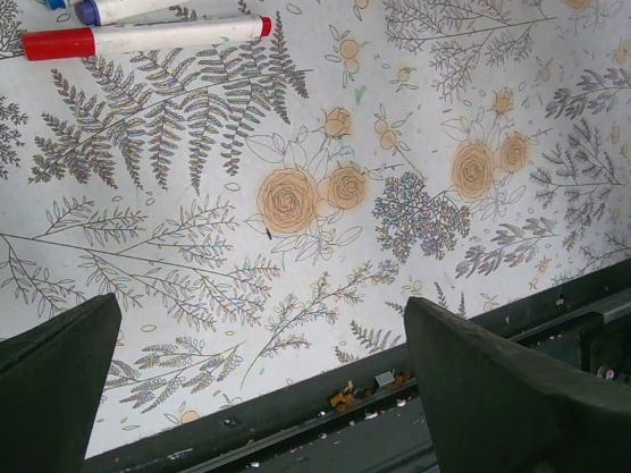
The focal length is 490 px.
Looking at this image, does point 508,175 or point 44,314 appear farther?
point 508,175

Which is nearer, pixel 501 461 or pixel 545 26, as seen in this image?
pixel 501 461

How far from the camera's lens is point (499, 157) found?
14.53 inches

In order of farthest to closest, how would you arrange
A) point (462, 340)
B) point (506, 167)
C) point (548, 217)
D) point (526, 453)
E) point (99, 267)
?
point (548, 217)
point (506, 167)
point (99, 267)
point (462, 340)
point (526, 453)

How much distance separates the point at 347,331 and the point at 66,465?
0.229 meters

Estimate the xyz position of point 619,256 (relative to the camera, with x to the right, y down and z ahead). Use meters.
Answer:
(0.266, 0.018, 0.457)

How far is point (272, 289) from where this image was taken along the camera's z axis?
0.952 feet

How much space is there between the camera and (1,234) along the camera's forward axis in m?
0.216

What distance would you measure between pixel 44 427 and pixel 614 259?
1.571 ft

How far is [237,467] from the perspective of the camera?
0.295 metres

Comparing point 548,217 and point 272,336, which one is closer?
point 272,336

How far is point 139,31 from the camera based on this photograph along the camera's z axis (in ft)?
0.746

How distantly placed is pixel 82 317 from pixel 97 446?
0.173 meters

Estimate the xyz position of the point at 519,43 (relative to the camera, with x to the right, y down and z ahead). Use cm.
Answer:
(14.4, -13.8, 36.5)

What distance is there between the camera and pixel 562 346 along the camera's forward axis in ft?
1.408

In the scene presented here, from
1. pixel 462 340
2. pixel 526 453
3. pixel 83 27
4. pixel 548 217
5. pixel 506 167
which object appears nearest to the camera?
pixel 526 453

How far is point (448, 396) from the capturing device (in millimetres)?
118

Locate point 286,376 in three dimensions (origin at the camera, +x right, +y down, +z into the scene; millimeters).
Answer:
(-19, 87, 302)

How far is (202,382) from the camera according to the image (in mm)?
275

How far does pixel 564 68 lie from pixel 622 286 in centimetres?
22.3

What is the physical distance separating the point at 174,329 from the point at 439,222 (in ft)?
0.637

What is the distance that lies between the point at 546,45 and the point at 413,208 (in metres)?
0.166

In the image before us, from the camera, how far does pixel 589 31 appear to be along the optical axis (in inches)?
15.75
